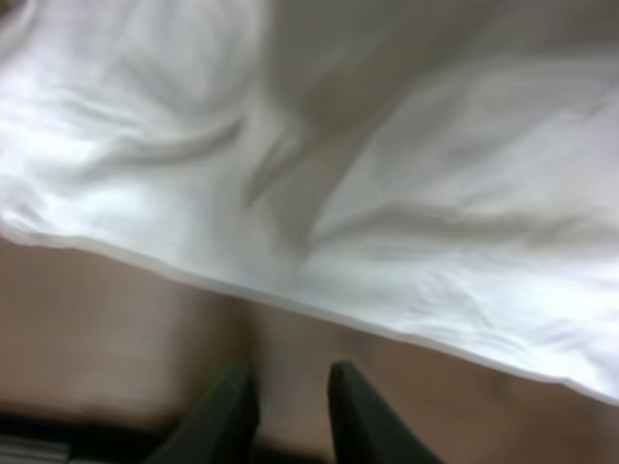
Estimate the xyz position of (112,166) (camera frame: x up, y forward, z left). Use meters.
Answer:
(0.022, 0.137, 0.066)

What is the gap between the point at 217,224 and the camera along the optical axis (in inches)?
6.30

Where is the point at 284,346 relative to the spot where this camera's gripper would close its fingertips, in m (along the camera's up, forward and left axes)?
(-0.034, 0.155, 0.010)

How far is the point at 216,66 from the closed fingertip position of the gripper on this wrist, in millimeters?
92

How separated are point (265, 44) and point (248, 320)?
15.0cm

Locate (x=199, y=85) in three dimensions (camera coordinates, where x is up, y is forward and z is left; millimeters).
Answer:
(45, 127, 34)

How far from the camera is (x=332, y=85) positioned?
0.149 meters

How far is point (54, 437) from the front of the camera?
0.951ft

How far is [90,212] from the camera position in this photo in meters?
0.147

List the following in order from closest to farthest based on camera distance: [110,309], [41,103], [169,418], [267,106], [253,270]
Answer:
[41,103] < [267,106] < [253,270] < [110,309] < [169,418]

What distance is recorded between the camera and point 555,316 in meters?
0.241

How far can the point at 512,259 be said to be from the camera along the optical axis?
21.1cm

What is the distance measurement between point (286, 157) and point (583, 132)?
118 millimetres

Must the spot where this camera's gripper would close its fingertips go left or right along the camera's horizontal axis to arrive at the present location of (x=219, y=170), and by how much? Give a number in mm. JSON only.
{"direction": "left", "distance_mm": 26}

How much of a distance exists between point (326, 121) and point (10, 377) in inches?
10.14

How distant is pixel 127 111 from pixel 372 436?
0.373ft

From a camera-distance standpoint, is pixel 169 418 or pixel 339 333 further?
pixel 169 418

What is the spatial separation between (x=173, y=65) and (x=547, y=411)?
34.8cm

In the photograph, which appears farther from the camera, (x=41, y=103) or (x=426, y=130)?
(x=426, y=130)

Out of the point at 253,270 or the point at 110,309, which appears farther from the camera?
the point at 110,309

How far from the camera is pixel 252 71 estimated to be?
0.131 meters

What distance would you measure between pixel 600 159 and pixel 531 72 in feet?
0.181

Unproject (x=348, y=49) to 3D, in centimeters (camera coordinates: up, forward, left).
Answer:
(6.2, 14.2, -1.3)

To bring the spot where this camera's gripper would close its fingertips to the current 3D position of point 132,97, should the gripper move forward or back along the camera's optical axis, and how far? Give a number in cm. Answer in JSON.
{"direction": "forward", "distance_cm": 2.9}

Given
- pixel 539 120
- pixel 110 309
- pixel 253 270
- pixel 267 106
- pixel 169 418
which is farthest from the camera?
pixel 169 418

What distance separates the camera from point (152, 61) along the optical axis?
0.119 meters

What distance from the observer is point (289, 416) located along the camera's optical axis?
30.6cm
